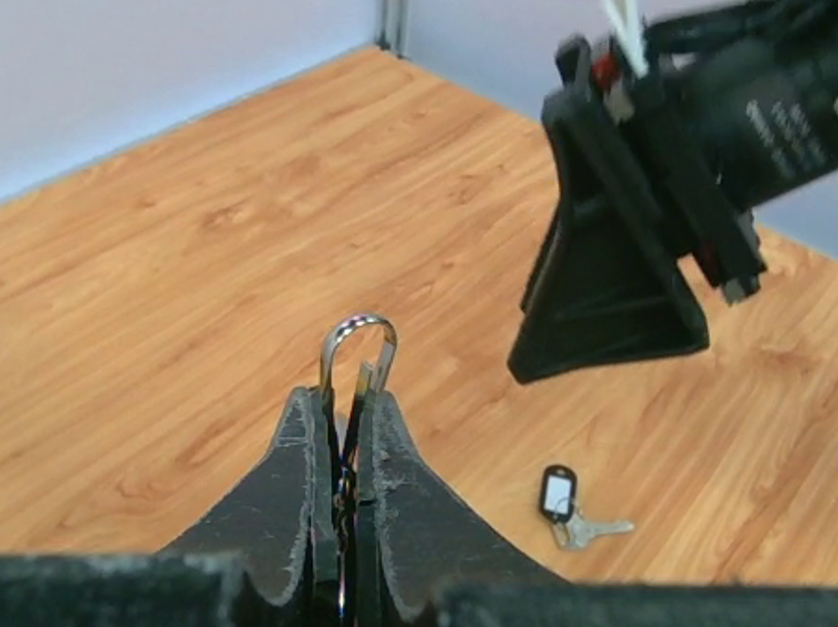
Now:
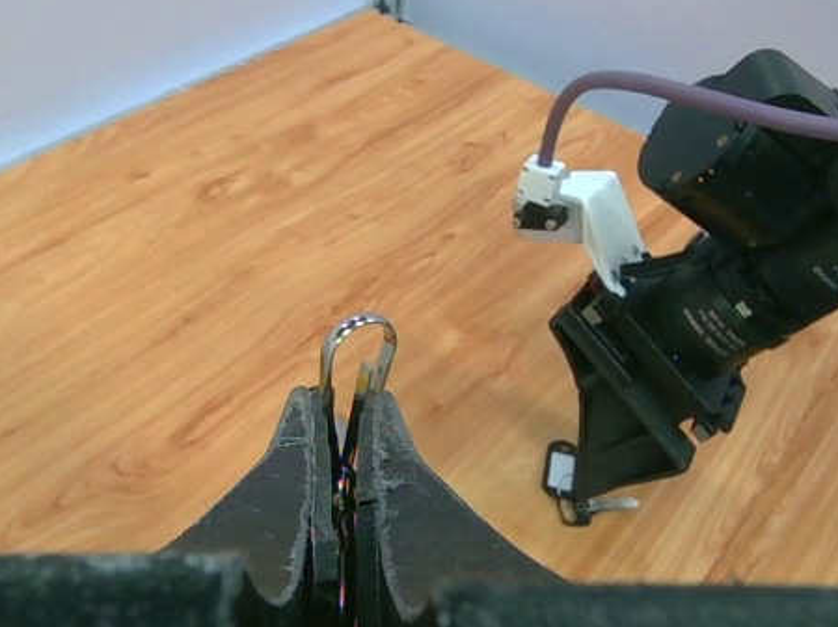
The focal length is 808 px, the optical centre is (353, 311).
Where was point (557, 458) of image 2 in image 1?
[554, 482]
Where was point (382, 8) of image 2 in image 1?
[383, 44]
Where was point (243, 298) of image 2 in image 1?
[246, 325]
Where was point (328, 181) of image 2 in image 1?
[330, 211]
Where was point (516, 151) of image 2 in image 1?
[514, 183]
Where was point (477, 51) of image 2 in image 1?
[475, 86]
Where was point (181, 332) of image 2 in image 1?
[185, 357]
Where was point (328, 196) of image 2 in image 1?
[330, 226]
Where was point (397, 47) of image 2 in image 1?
[398, 82]
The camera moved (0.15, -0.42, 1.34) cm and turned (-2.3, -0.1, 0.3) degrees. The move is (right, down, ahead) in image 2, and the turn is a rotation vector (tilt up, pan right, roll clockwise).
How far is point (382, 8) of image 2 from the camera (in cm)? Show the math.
In image 1: (383, 44)
Lens distortion: small
With the camera's turn undone = (383, 44) rotated by (2.3, 0.1, -0.3) degrees = (383, 7)
Shift in x = 383 - 382 = 1 px, too small to triangulate
Depth by eye ≈ 101.4 cm
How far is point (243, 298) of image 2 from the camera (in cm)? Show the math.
In image 1: (246, 325)
Lens distortion: small
With the camera's turn undone = (246, 325) rotated by (2.3, 0.1, -0.3) degrees = (247, 293)
Shift in y = 293 - 298 = -5 px, too small to triangulate
Depth by eye ≈ 61.3 cm
